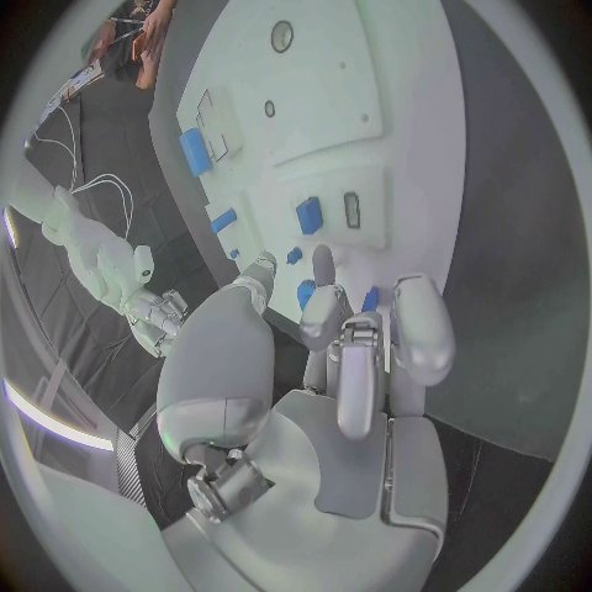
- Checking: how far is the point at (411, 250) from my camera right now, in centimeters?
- Approximately 11.0 cm
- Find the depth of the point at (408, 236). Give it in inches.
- Approximately 4.2 in
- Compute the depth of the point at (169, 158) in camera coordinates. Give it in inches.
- Approximately 13.0 in
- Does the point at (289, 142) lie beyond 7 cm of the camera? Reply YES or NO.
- YES
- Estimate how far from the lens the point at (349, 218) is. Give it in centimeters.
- Approximately 12.6 cm
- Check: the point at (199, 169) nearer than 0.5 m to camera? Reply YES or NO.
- YES
